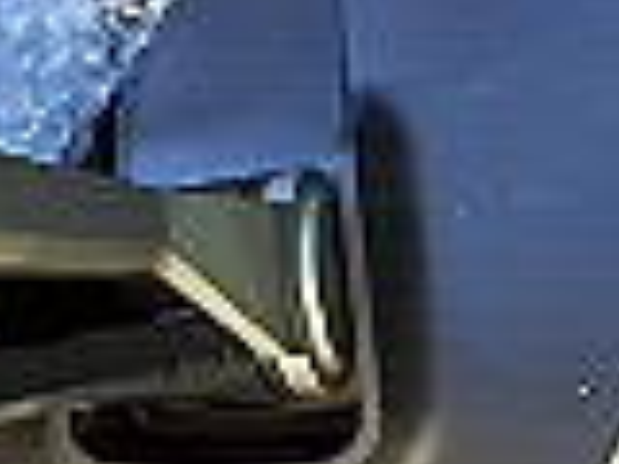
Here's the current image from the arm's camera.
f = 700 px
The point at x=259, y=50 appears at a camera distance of 46.8 cm.
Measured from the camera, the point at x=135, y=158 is 49.6 cm away.
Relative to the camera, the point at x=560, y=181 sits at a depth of 37.9 cm.
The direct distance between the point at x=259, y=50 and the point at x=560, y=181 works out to 21.1 cm.
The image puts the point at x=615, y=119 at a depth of 37.7 cm.
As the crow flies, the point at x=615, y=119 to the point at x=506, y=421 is 17.0 cm.
